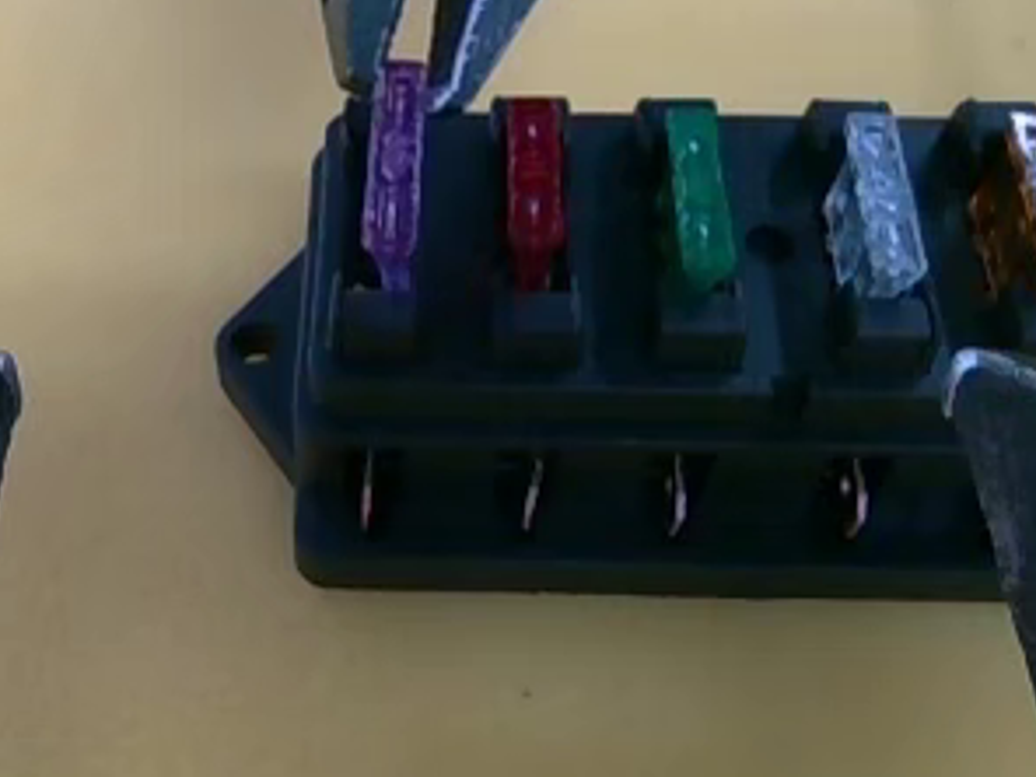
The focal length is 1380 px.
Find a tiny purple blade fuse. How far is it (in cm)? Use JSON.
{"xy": [397, 117], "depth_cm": 13.1}
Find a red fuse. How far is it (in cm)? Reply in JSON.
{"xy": [530, 117], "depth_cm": 13.5}
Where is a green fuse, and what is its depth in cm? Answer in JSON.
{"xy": [691, 201], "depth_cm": 13.1}
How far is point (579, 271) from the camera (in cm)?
13.5
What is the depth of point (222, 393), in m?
0.164
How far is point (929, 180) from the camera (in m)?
0.144
